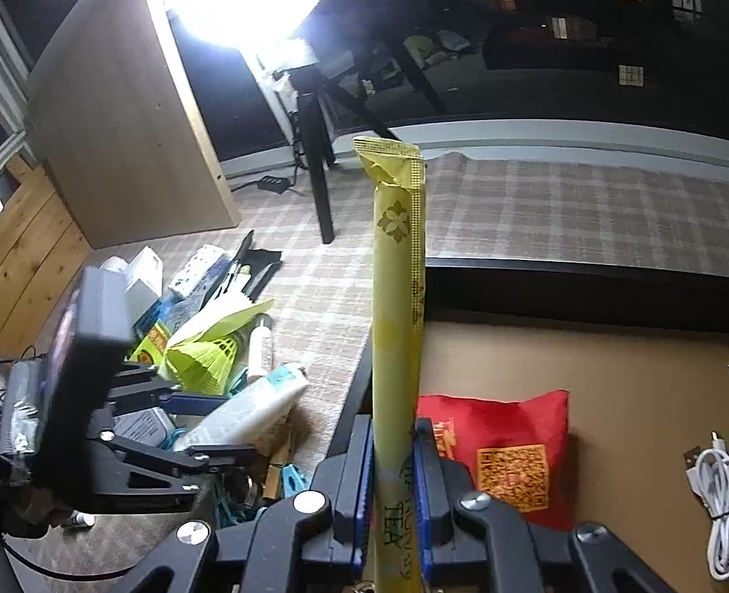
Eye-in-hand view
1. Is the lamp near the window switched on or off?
The lamp is switched on and shining brightly.
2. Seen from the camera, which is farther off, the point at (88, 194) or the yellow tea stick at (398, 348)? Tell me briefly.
That would be the point at (88, 194).
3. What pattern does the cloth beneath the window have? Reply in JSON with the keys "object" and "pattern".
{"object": "cloth", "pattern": "checked"}
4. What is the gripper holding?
The gripper is holding a slim yellow packet upright between its fingers.
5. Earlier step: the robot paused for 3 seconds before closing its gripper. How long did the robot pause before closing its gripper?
The robot paused for 3 seconds.
